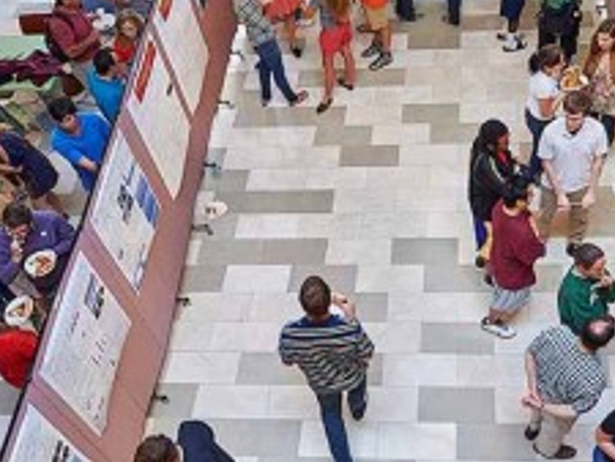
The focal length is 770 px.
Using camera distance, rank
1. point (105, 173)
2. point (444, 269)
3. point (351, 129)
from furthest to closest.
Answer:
point (351, 129) > point (444, 269) > point (105, 173)

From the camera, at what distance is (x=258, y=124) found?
835cm

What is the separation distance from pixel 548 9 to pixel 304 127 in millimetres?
2712

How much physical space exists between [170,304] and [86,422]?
1.74 m

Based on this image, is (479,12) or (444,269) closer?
(444,269)

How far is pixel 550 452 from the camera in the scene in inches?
206

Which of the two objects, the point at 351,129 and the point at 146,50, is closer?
the point at 146,50

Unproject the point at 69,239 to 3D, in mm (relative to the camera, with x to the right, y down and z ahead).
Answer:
(-1794, 70, 6234)

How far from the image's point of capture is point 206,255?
23.5ft

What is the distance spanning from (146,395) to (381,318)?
1.93 metres

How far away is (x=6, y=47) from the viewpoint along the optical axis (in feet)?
28.4

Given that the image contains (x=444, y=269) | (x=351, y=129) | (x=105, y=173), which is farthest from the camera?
(x=351, y=129)

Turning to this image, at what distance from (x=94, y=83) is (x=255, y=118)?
6.61ft

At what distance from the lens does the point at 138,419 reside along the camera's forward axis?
232 inches

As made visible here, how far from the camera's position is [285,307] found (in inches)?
261

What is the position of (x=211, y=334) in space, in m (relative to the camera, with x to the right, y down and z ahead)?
(-0.76, 0.87, 6.55)

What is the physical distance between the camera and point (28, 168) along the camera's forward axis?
7.13 meters

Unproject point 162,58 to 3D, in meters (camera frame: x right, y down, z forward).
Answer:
(-1.18, -1.45, 6.77)

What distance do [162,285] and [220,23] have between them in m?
3.56

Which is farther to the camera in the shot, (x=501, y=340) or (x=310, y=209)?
(x=310, y=209)

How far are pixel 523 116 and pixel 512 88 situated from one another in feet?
1.60

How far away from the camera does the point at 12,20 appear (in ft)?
35.5

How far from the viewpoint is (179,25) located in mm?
7299
